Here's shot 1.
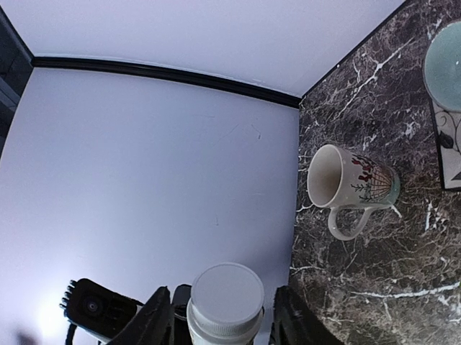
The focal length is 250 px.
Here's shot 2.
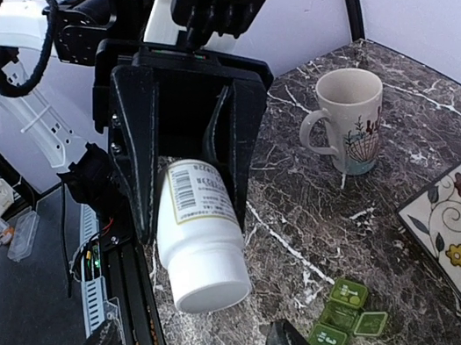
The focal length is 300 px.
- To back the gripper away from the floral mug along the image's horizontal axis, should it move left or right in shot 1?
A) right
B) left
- B)
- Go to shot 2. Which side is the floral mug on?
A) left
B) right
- B)
